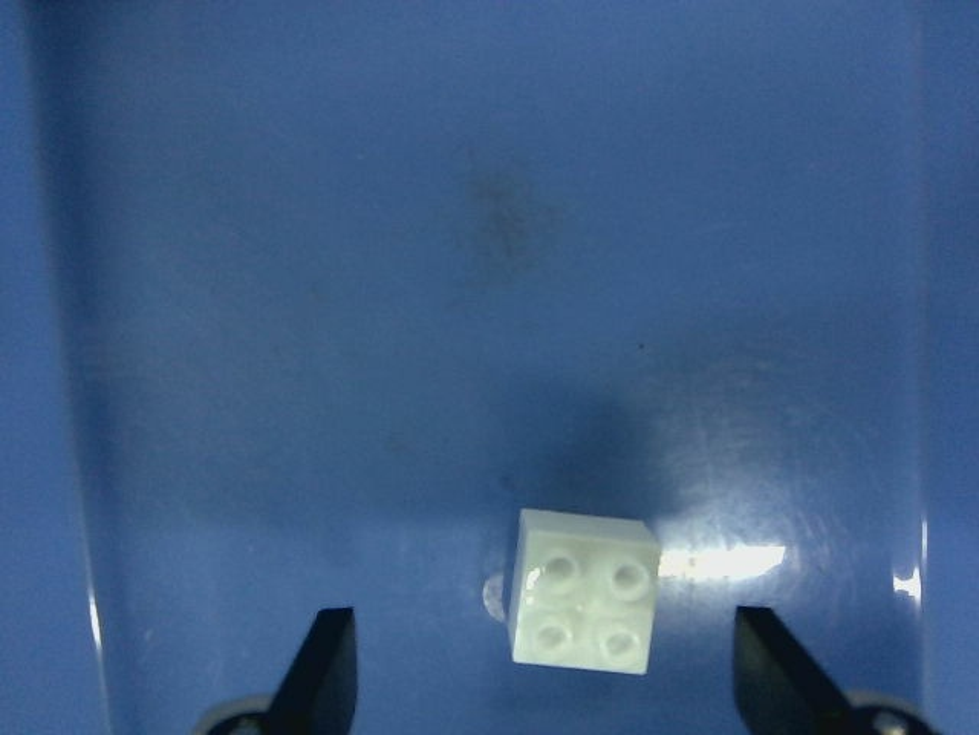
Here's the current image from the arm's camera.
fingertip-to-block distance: 1 centimeter
